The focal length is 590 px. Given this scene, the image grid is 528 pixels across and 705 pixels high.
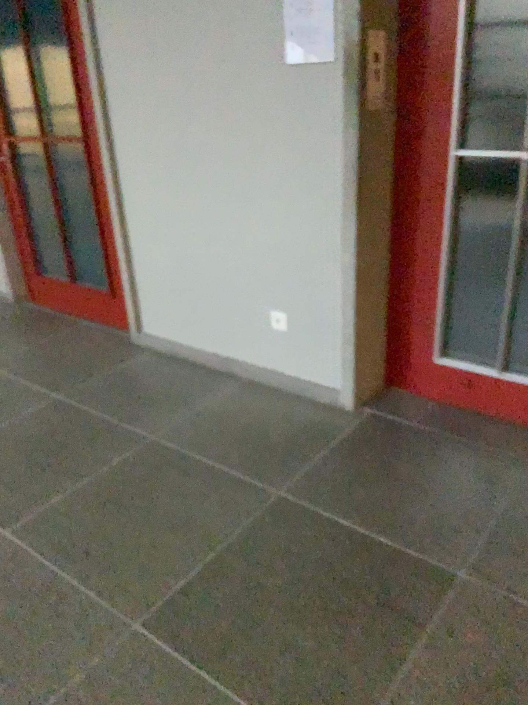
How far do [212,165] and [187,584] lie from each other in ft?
5.83

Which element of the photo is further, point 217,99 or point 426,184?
point 217,99

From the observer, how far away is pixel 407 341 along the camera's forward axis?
267 cm

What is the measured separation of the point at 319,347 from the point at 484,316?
710mm

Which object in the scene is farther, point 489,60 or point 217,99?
point 217,99

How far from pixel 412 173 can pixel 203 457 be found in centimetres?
141

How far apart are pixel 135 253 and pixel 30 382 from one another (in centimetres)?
88

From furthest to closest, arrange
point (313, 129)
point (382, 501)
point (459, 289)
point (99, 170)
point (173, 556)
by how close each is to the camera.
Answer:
1. point (99, 170)
2. point (459, 289)
3. point (313, 129)
4. point (382, 501)
5. point (173, 556)

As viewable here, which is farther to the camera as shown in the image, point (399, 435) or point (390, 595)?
point (399, 435)

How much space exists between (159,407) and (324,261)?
1019 millimetres

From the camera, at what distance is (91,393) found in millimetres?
2920

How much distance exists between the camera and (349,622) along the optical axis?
163cm

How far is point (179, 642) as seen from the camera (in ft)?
5.29

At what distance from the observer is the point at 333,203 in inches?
93.0

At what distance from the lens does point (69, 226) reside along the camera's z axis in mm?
3648

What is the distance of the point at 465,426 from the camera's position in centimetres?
250

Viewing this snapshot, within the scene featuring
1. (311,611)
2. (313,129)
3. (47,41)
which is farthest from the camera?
(47,41)

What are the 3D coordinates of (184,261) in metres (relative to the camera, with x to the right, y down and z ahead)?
(-0.40, -0.42, 3.03)

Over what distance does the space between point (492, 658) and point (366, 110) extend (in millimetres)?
1790

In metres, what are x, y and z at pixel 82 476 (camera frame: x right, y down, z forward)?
(-0.70, 0.51, 2.31)

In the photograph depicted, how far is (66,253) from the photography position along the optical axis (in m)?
3.78

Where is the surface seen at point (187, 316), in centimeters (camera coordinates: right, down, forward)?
(-40, -15, 317)

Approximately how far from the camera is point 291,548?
75.2 inches
